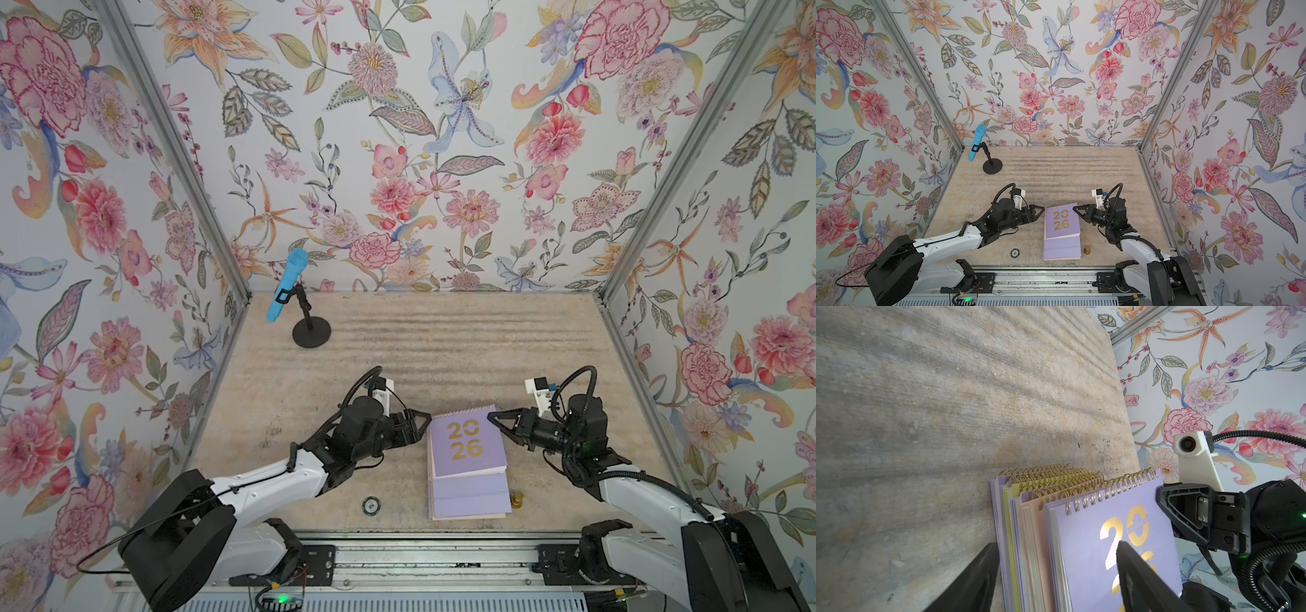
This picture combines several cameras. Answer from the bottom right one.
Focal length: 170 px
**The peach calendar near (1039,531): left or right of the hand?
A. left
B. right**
A.

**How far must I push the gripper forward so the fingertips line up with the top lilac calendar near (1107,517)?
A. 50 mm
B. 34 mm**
A.

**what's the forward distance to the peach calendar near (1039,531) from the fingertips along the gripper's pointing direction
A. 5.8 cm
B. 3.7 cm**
B.

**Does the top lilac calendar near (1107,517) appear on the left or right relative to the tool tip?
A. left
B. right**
B.

